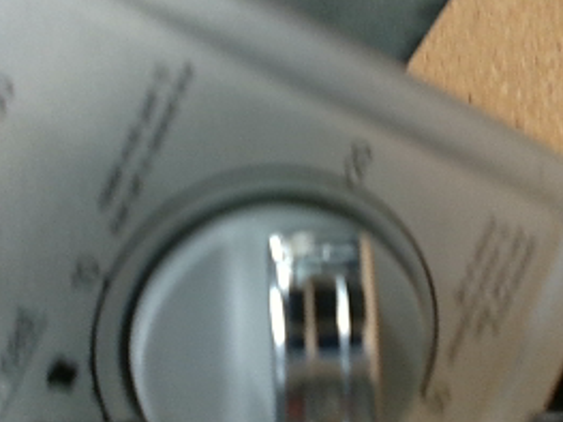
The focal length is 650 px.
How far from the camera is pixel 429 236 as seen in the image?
3.32 inches

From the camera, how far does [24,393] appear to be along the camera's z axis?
75 millimetres

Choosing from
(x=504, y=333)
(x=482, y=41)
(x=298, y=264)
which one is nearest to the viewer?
(x=298, y=264)

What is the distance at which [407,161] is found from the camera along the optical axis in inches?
3.24

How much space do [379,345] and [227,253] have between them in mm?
22

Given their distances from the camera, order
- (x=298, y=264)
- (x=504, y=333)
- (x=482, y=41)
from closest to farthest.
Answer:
(x=298, y=264) < (x=504, y=333) < (x=482, y=41)

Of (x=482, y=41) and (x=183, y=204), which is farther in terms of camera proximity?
(x=482, y=41)

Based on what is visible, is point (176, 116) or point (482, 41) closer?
point (176, 116)

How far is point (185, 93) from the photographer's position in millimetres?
75

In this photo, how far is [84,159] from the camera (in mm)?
73

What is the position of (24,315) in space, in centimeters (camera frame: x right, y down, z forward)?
(-2.9, 1.2, 7.4)

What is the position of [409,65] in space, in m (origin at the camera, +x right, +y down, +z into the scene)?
(0.065, -0.074, 0.332)

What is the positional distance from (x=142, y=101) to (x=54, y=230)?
0.017m

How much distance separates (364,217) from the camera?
82 mm

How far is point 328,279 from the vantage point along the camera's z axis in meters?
0.068

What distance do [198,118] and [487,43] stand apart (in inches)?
9.17

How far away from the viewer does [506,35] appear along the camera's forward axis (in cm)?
26.8

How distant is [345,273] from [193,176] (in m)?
0.022

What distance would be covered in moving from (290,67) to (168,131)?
16mm

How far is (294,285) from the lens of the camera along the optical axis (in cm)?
6.8

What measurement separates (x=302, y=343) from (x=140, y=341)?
2.1 centimetres

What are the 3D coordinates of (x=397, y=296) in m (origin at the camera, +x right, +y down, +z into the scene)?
(0.014, 0.010, 0.080)

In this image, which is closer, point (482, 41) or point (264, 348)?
point (264, 348)
